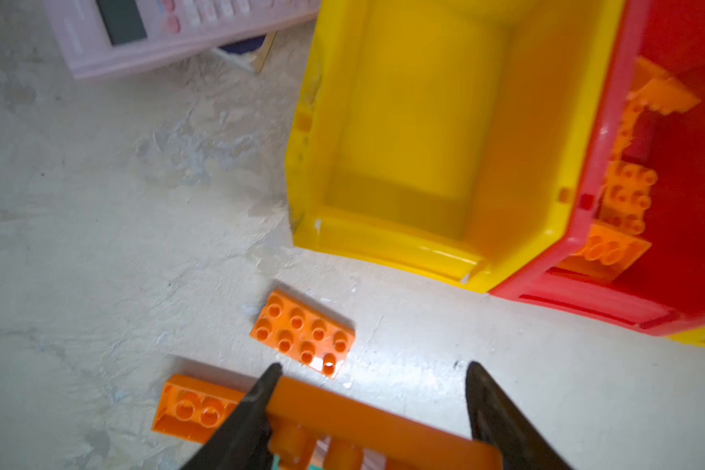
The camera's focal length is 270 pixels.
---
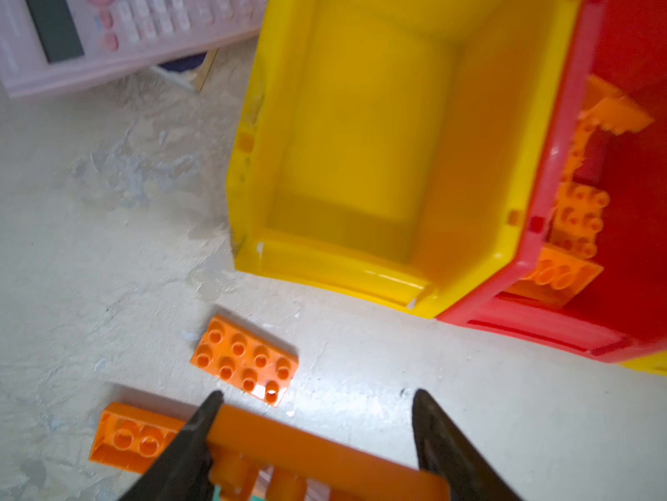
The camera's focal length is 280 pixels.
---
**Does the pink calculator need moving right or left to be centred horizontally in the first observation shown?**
right

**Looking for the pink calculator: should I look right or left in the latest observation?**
left

